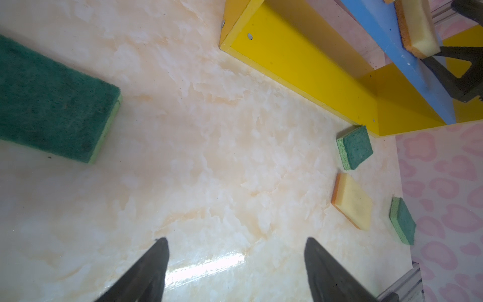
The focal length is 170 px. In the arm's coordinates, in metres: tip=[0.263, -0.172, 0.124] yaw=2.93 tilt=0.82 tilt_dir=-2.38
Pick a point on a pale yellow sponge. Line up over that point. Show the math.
Pale yellow sponge: pixel (351, 200)
Going straight down, the gripper lands at: (179, 216)
Gap right in the picture ≈ 0.334 m
Gap up in the picture ≈ 0.001 m
Picture right, in the arm's axes = (cos(yaw), sin(yaw)) = (cos(2.93), sin(2.93)) = (-0.978, 0.210)
Picture up, in the arm's axes = (-sin(yaw), cos(yaw)) = (-0.210, -0.978)
Move = gap right × picture right + gap up × picture up = 0.334 × (-0.978, 0.210) + 0.001 × (-0.210, -0.978) = (-0.327, 0.069) m
Goal = tip + move = (0.263, -0.172) + (-0.327, 0.069) = (-0.064, -0.103) m
Length of the move = √((-0.327)² + 0.069²) = 0.334 m
Lined up already (within 0.02 m)? 0.334 ≥ 0.02, so no
